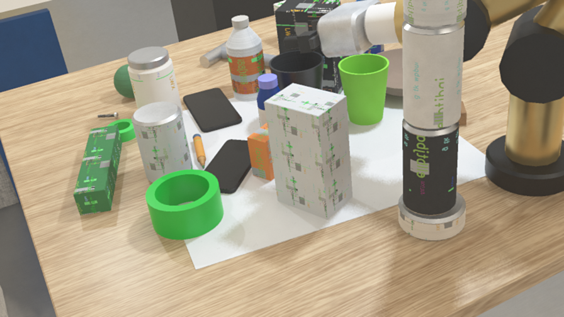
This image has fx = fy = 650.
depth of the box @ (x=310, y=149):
831 mm
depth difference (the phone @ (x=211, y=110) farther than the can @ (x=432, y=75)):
473 mm
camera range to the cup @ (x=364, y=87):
1037 mm
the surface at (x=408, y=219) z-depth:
816 mm
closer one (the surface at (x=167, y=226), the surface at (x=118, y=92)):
The surface at (x=167, y=226)
